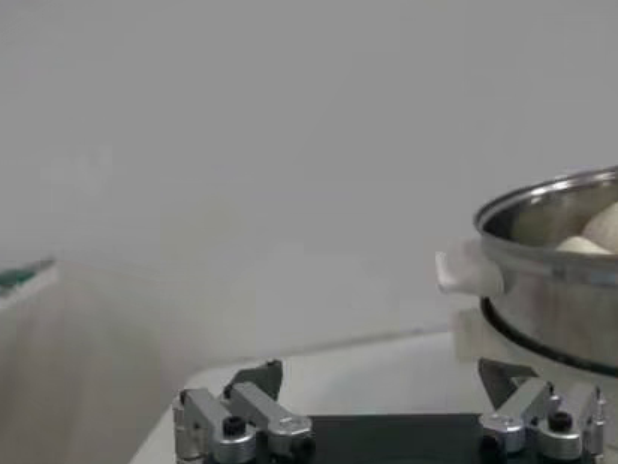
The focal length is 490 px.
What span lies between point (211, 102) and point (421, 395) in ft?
1.48

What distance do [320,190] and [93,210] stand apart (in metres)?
0.32

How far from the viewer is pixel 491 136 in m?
0.62

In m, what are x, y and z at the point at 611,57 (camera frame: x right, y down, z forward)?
(0.375, -0.216, 0.581)

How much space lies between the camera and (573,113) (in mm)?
602

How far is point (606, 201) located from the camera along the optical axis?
17.14 inches

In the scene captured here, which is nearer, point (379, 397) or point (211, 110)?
point (379, 397)

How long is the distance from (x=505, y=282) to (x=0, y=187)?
0.70 metres

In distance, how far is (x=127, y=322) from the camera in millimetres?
752

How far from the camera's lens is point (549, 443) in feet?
0.46

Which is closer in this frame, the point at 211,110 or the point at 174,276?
the point at 211,110

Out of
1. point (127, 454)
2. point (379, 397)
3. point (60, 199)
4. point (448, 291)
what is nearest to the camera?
point (448, 291)

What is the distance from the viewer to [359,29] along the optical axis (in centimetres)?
61.6

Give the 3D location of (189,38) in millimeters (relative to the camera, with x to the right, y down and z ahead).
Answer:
(-149, -243, 646)

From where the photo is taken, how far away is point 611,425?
267 millimetres

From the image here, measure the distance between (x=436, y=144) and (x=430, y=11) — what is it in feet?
0.53

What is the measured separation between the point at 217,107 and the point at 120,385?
450 millimetres

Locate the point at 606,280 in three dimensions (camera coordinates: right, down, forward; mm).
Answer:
(158, 26, 245)

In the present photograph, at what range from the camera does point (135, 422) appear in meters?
0.79

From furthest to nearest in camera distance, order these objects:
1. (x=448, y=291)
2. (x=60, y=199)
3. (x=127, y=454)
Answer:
(x=127, y=454) > (x=60, y=199) > (x=448, y=291)

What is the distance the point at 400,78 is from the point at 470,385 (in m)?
0.39

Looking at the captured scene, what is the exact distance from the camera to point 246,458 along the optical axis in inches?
5.97

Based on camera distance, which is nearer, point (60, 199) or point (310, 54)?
point (310, 54)
